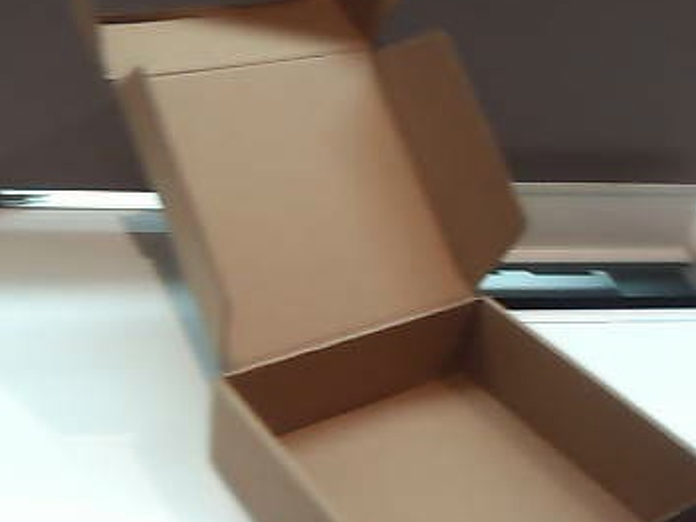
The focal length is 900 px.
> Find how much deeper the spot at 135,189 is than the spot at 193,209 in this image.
24.0 centimeters
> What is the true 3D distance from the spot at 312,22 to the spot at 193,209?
20.4 centimeters
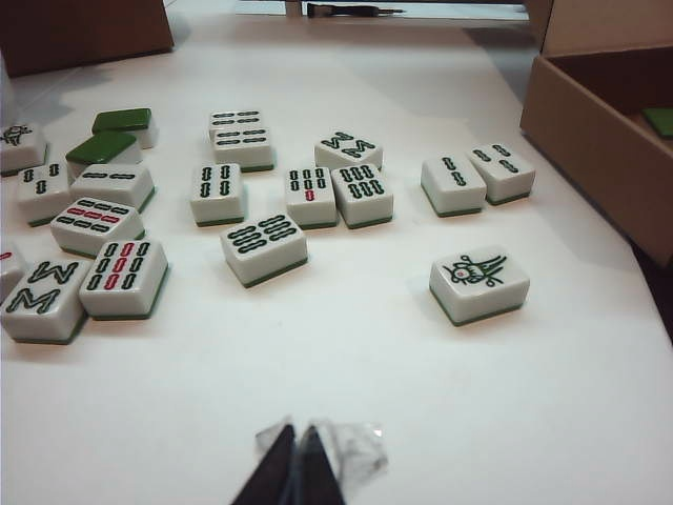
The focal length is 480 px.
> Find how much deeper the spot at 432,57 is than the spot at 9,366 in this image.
30.6 centimeters
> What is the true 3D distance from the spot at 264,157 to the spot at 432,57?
28.6 centimeters
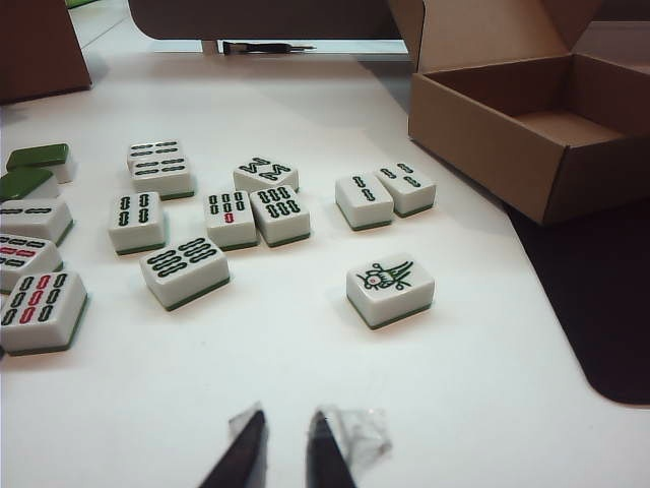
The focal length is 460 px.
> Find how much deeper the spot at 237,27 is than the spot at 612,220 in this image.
31.5 centimeters
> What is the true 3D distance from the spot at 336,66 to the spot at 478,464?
56.0 centimeters
